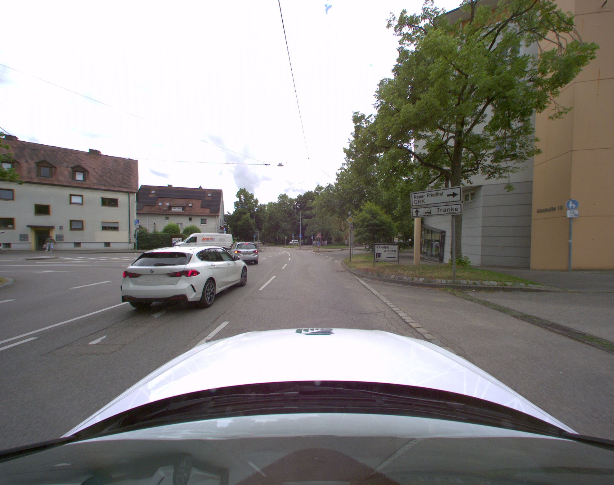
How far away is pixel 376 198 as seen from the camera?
2364 cm

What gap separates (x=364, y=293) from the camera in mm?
6815

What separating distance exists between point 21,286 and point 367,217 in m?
15.3

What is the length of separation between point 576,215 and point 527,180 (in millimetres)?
4550

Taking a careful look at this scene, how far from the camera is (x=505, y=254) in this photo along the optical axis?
1350cm

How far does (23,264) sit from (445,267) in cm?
2412

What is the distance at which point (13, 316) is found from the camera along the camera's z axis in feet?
16.2

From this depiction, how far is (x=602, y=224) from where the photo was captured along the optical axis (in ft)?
30.6

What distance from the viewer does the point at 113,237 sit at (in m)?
27.0

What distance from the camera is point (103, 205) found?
2646 cm

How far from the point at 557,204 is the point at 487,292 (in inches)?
308

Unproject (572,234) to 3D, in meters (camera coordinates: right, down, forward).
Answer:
(10.90, -0.27, 9.58)

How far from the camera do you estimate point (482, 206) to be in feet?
46.0

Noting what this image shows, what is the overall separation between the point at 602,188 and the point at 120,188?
3913cm

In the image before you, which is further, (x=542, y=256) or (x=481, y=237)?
(x=481, y=237)

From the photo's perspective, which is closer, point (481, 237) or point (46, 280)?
point (46, 280)

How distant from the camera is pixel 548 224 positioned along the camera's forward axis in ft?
35.0

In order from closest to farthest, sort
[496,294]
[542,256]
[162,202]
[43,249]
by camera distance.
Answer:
1. [496,294]
2. [542,256]
3. [43,249]
4. [162,202]

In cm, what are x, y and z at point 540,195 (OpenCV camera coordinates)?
(1112, -222, 1115)

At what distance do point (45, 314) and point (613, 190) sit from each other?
18846 millimetres

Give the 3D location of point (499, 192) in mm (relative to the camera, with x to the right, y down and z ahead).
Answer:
(11127, -2814, 13576)

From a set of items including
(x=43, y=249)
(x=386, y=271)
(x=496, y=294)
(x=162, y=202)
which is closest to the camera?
(x=496, y=294)

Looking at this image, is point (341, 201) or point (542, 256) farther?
point (341, 201)
